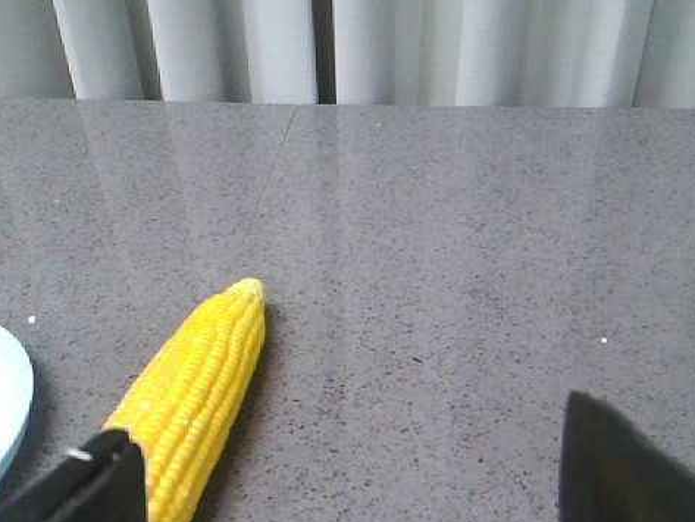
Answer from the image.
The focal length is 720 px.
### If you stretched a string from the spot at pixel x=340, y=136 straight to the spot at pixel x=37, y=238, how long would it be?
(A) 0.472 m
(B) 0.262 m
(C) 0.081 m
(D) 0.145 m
B

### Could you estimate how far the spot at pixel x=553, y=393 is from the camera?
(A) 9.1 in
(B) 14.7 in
B

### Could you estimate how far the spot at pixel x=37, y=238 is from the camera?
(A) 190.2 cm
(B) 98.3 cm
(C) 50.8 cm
C

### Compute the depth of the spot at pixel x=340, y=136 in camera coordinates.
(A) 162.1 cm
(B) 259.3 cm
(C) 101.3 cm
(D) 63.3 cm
D

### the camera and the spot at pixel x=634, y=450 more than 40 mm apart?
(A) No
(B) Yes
B

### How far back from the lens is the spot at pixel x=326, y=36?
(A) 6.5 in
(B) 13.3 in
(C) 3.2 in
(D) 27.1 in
D

